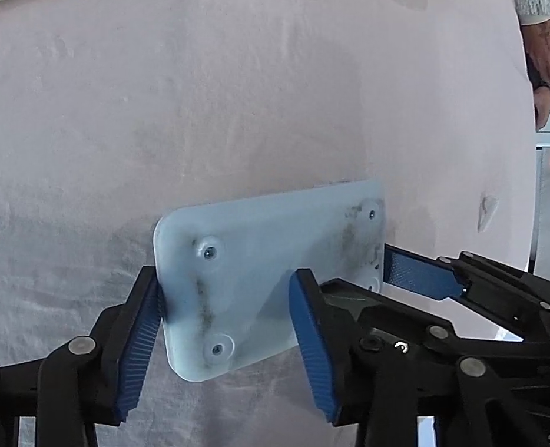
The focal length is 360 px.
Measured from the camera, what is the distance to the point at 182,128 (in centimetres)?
15.4

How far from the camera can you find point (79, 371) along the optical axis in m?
0.068

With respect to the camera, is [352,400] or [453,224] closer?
[352,400]

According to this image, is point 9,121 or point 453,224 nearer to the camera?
point 9,121

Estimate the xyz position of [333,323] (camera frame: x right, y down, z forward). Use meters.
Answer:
(0.017, 0.028, 0.098)

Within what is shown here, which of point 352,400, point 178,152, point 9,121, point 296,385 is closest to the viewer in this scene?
point 352,400

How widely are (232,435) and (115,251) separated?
0.139 meters

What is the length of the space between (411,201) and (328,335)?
0.210 meters

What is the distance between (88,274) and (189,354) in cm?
5.5

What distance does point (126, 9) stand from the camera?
0.128m

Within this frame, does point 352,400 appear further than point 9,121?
No

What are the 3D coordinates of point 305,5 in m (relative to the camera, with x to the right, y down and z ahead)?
(0.022, -0.129, 0.189)

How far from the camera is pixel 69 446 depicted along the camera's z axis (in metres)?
0.048

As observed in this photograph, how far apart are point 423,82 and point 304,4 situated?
14.1cm

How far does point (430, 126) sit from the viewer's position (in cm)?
28.8

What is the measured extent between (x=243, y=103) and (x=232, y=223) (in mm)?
76

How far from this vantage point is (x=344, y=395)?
75 mm

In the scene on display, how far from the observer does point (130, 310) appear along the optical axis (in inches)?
3.73

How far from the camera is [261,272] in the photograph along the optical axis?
135 millimetres

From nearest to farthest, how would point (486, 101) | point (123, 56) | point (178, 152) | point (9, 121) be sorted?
point (9, 121) < point (123, 56) < point (178, 152) < point (486, 101)

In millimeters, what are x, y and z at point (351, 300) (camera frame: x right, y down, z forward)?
(31, 31, 144)

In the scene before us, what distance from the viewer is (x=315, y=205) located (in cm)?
14.7

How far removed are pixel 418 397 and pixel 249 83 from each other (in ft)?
0.511
